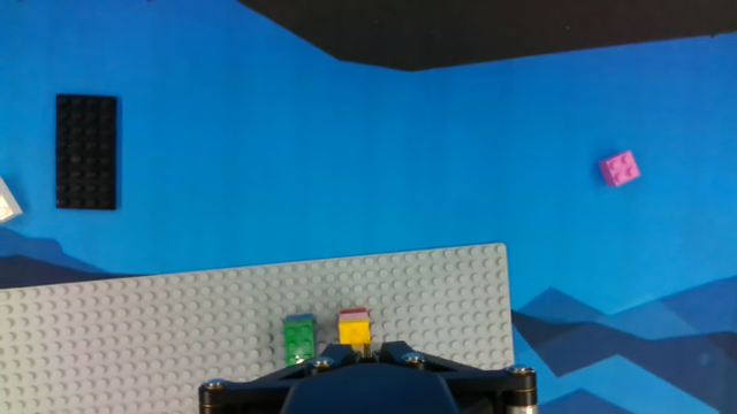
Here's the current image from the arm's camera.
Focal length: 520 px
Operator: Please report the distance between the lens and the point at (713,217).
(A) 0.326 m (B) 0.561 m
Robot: A
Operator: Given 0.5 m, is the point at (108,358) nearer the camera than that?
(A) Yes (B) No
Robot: A
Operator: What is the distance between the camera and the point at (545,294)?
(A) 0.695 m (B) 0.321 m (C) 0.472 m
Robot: B
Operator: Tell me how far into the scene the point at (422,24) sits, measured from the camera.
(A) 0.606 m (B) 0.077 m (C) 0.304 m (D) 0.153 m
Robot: C
